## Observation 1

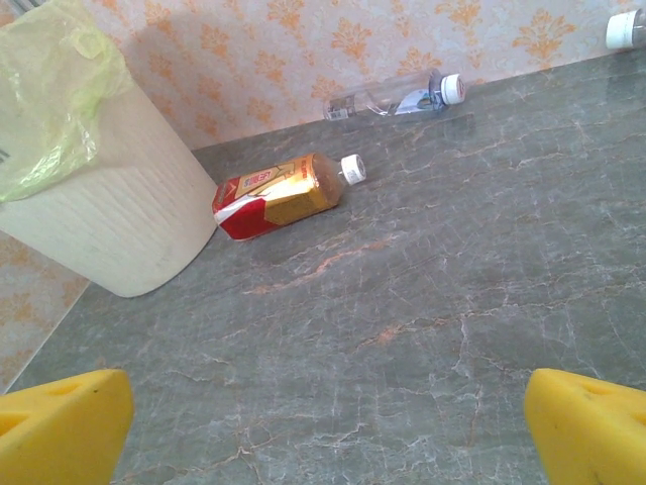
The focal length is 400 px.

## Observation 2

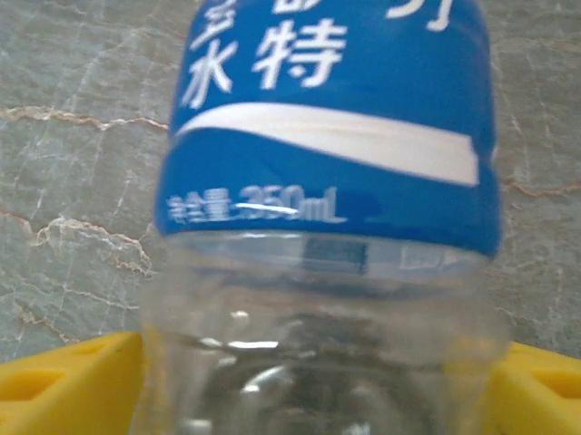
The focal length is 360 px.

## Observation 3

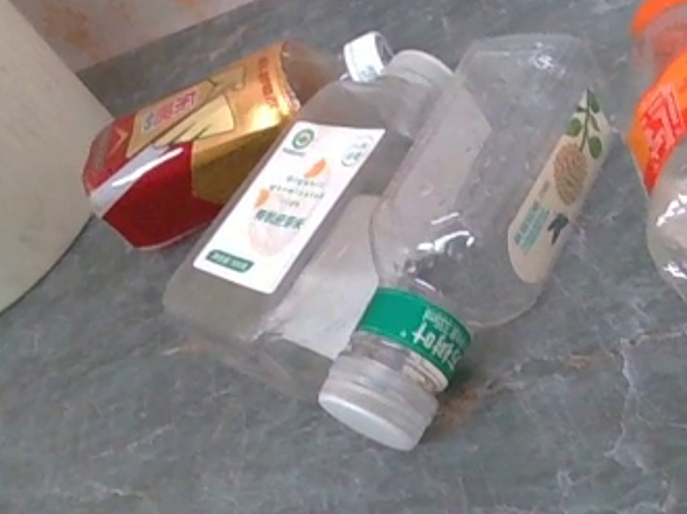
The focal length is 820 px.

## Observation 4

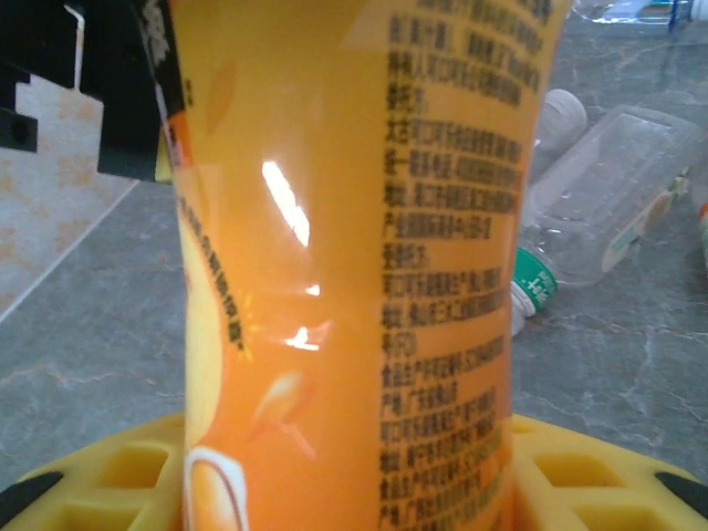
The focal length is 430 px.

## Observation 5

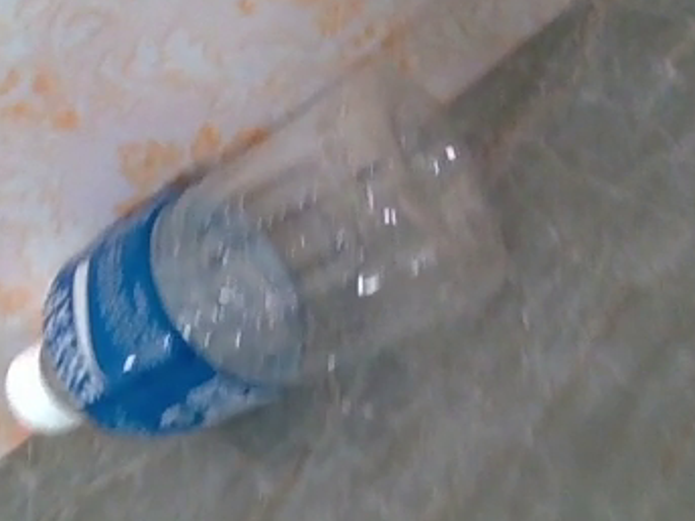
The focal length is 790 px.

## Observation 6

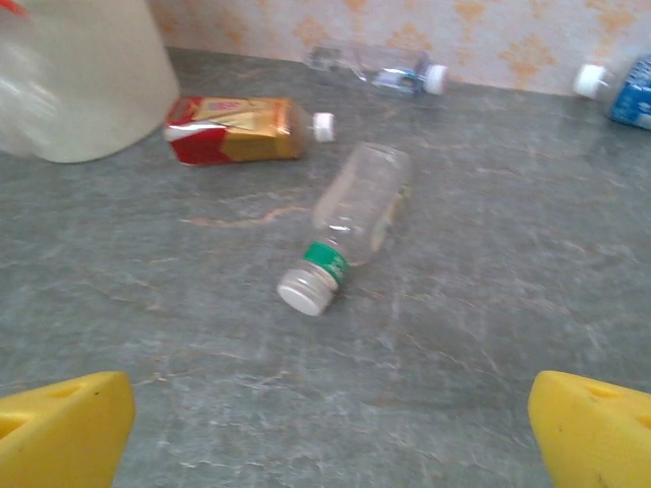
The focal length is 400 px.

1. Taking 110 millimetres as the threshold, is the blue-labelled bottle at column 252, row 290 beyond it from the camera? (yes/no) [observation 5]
Yes
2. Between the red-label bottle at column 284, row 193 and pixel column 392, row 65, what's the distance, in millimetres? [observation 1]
237
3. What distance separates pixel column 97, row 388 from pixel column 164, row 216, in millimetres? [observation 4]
210
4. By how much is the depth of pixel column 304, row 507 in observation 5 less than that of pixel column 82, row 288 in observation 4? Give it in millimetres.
266
